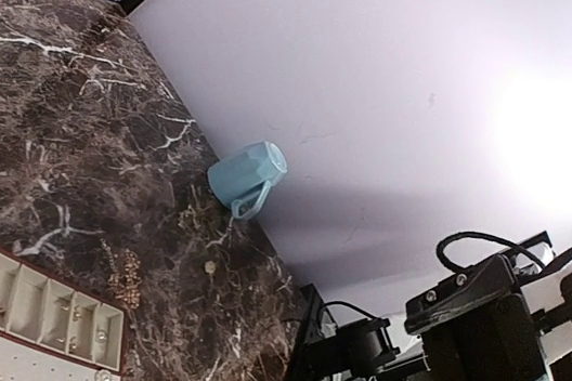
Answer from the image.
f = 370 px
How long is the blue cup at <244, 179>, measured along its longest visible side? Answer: 12.3 cm.
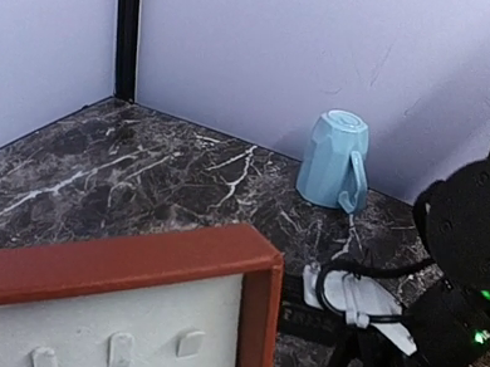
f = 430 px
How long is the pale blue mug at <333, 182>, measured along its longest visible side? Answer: 12.3 cm.
